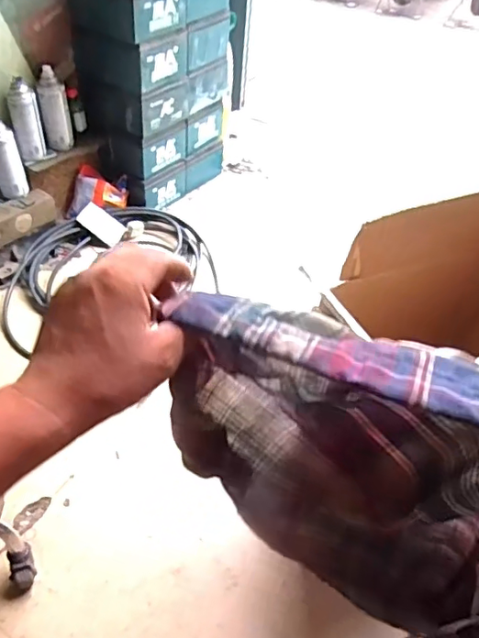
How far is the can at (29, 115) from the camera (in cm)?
117.7
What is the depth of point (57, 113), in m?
1.199
